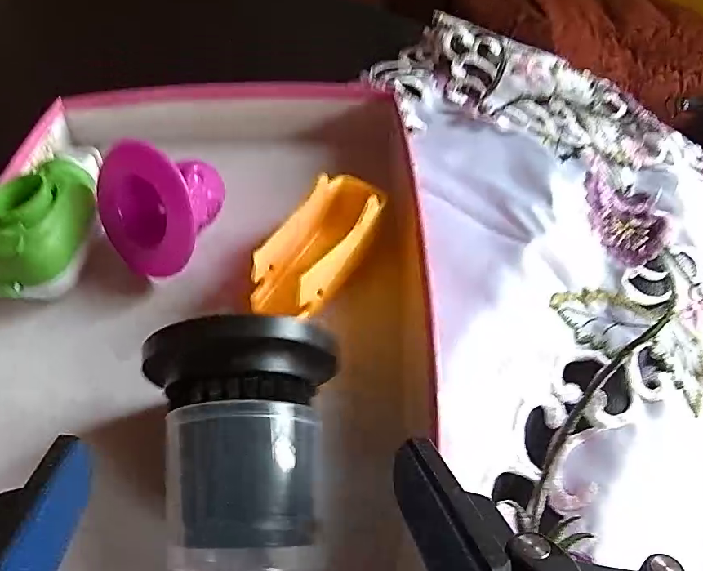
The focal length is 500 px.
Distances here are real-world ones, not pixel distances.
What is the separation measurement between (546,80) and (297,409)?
28.5 centimetres

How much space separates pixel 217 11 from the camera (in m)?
0.371

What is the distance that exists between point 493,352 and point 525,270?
4.6 centimetres

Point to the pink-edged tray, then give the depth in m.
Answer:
(417, 309), 0.169 m

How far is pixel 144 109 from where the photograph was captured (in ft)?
0.787

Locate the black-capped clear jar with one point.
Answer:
(238, 448)

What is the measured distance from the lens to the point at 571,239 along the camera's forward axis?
0.236 meters

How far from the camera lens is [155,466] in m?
0.149

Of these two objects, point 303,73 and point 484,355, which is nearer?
point 484,355

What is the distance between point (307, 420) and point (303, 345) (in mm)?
20

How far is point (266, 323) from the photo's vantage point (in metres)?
0.122

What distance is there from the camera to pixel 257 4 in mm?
381

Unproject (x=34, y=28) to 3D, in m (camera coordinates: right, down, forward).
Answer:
(-0.291, -0.260, 0.370)

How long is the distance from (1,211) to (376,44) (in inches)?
11.00

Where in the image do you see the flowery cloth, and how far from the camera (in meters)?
[613, 260], 0.237 meters

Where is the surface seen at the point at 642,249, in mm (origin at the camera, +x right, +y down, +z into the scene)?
(162, -21, 242)

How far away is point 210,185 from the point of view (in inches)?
7.76

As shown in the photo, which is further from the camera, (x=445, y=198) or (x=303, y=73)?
(x=303, y=73)

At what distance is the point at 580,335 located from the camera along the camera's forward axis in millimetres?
206

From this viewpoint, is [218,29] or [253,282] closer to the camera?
[253,282]
